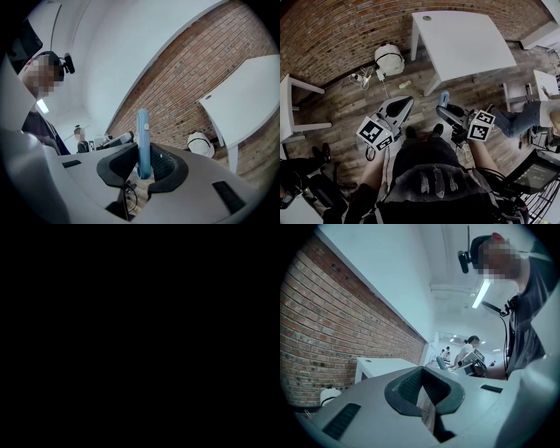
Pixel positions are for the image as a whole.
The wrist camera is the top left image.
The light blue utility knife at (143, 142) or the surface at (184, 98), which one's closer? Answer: Between the surface at (184, 98) and the light blue utility knife at (143, 142), the one more in the foreground is the light blue utility knife at (143, 142).
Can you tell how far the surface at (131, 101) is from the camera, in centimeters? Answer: Along the camera's viewing axis, the surface at (131, 101) is 113 centimeters out.
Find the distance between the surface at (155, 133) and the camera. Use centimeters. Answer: The distance between the lens and the surface at (155, 133) is 115 centimeters.
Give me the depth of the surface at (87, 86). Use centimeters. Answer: In camera coordinates, the surface at (87, 86) has a depth of 158 centimeters.
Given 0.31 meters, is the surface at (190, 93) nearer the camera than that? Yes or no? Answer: No.
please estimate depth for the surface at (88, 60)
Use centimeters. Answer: Seen from the camera, the surface at (88, 60) lies at a depth of 114 centimeters.
